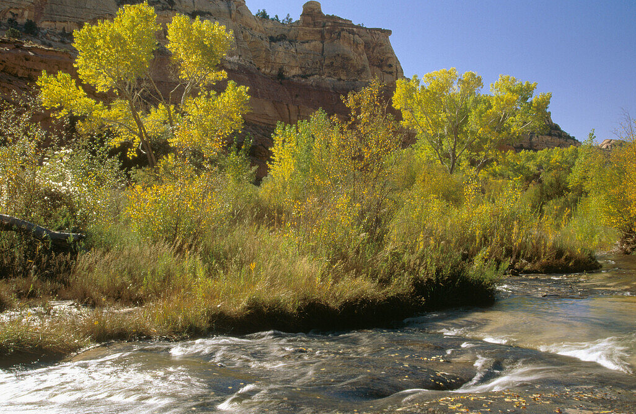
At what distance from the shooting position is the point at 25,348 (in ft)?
13.6

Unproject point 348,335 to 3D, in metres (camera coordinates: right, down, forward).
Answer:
(0.44, 1.85, 5.84)

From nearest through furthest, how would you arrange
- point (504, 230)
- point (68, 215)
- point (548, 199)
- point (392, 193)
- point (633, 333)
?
point (633, 333) → point (68, 215) → point (392, 193) → point (504, 230) → point (548, 199)

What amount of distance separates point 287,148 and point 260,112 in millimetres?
35871

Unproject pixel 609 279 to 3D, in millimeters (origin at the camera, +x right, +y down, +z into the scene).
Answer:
(7992, 1979, 11001)

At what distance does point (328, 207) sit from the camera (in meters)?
8.21

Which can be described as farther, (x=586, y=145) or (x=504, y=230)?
(x=586, y=145)

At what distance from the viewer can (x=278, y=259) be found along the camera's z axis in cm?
730

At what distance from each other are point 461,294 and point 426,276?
0.95 m

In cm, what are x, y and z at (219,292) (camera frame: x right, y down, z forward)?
(-144, 124, 597)

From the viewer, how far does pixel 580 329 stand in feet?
19.9

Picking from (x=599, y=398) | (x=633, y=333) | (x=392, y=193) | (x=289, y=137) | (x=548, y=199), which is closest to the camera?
(x=599, y=398)

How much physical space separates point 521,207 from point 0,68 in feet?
114

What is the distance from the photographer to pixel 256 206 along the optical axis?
16.3 meters

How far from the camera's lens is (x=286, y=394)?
3215 millimetres

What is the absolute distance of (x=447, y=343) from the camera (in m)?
5.45

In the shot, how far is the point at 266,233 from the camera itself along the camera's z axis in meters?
9.52

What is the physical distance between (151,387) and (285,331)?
2.67 metres

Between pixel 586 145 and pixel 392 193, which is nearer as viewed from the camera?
pixel 392 193

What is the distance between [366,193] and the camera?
28.3 ft

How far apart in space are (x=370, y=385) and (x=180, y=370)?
1.76 meters

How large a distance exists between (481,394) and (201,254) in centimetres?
609

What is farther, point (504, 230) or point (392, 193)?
point (504, 230)
